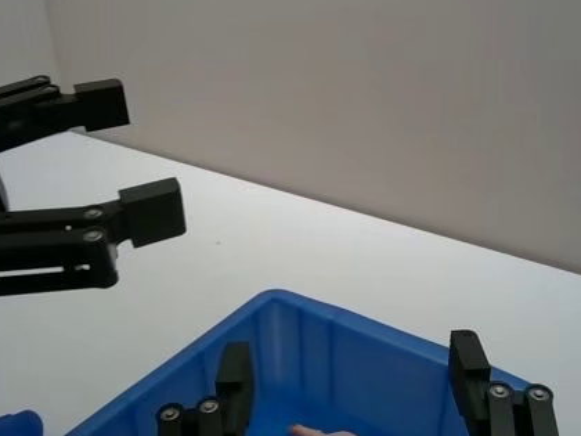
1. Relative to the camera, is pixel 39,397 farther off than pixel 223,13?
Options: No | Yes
No
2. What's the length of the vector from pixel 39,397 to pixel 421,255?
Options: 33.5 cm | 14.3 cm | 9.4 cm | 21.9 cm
33.5 cm
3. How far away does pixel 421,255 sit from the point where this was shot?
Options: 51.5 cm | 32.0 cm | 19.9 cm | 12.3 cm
51.5 cm
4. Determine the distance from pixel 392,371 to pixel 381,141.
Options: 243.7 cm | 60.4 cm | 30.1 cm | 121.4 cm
30.1 cm
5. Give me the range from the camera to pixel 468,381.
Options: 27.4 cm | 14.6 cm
14.6 cm
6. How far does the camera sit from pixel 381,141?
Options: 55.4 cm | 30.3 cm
55.4 cm
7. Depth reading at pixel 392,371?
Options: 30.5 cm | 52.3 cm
30.5 cm
